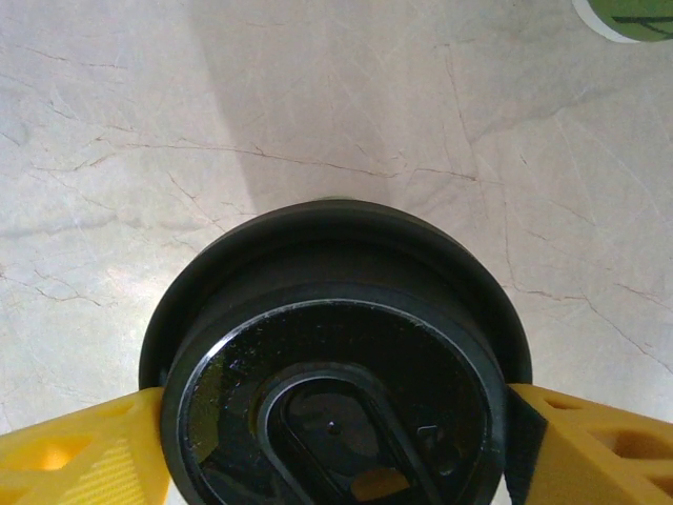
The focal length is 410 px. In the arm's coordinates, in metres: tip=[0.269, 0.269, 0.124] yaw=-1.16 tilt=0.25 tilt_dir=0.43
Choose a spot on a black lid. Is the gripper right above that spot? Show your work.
Black lid: at (337, 358)
Where the gripper would land: (338, 409)
Error right in the image ≈ 0.000 m
Error up in the image ≈ 0.017 m
Image right, in the arm's axes = (cos(yaw), sin(yaw)) = (cos(-1.16), sin(-1.16)) = (0.399, -0.917)
Image up, in the arm's axes = (-sin(yaw), cos(yaw)) = (0.917, 0.399)
Move = error right × image right + error up × image up = 0.000 × (0.399, -0.917) + 0.017 × (0.917, 0.399) = (0.016, 0.007) m
Goal = tip + move = (0.269, 0.269) + (0.016, 0.007) = (0.285, 0.276) m
Length of the move = √(0.016² + 0.007²) = 0.017 m
Lined up (within 0.02 m)? 0.017 < 0.02, so yes
